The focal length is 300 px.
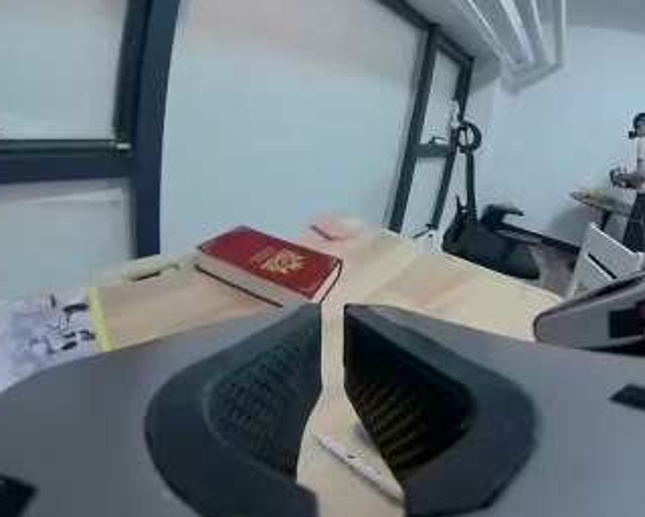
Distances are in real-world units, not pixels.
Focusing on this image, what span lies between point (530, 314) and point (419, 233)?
225.4cm

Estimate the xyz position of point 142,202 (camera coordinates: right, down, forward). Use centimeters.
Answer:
(-52.9, -13.6, 82.2)

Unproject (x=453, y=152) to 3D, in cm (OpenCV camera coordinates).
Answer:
(128.1, -96.6, 266.4)

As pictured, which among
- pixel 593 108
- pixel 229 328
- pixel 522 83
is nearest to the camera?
pixel 229 328

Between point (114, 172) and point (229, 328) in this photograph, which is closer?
point (229, 328)

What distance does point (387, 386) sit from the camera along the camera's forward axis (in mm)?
98

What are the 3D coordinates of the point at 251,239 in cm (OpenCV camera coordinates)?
(-16.7, -4.1, 72.2)

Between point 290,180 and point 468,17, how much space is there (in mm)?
1514

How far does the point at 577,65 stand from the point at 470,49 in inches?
53.84

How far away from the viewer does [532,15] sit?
4.519ft

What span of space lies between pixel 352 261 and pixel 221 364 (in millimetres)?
728

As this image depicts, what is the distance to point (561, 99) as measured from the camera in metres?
2.320

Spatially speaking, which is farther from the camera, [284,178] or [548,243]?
[548,243]

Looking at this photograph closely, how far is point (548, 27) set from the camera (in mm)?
1613

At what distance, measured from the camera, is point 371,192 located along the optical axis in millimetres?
1884

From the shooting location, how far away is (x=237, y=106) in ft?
3.143

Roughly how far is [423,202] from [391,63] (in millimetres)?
1399

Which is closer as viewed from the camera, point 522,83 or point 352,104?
point 352,104

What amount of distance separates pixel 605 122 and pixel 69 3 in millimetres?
3874

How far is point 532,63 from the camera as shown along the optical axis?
7.775 feet

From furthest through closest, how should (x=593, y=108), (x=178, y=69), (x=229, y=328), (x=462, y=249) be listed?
(x=593, y=108)
(x=462, y=249)
(x=178, y=69)
(x=229, y=328)

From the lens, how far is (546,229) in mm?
2738

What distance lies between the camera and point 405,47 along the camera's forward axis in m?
1.533
